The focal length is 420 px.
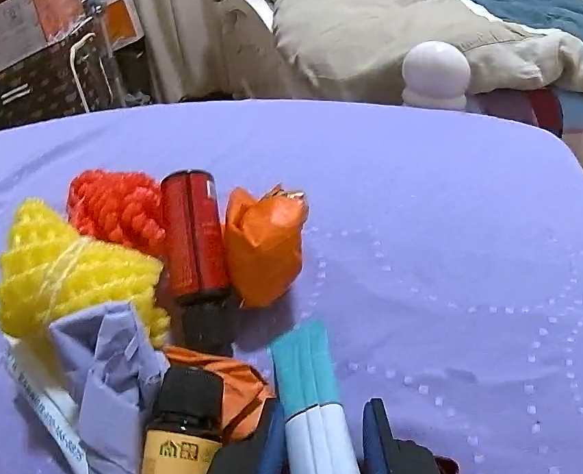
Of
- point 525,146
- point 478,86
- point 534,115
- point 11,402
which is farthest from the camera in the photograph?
point 534,115

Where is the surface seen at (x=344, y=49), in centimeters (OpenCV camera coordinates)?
(5.5, -21.2, 43.9)

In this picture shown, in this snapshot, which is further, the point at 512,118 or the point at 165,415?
the point at 512,118

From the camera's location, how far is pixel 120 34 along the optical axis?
4.839ft

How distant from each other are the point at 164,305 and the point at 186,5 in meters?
1.899

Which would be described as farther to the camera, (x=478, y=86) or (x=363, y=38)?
(x=363, y=38)

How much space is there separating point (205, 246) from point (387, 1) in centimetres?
58.8

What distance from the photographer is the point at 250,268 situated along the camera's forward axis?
0.155m

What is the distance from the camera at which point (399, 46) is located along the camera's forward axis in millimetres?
394

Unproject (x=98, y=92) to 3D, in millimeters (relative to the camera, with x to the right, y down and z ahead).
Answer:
(-590, -459, 1149)

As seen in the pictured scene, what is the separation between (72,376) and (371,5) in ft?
1.947

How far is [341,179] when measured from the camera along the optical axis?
24.5 centimetres

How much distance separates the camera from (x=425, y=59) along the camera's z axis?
31.9cm

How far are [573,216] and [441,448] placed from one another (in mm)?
164

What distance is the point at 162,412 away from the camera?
11.2 cm

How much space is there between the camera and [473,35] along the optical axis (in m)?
0.370

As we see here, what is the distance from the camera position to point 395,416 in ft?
0.431

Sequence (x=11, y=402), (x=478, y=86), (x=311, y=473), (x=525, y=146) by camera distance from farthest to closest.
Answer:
(x=478, y=86) → (x=525, y=146) → (x=11, y=402) → (x=311, y=473)

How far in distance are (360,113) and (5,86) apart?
1.034 metres

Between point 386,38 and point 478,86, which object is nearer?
point 478,86

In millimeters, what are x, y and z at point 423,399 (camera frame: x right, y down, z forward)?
(47, 56, 135)

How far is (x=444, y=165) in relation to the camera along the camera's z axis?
24.8cm

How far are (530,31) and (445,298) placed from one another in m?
0.394
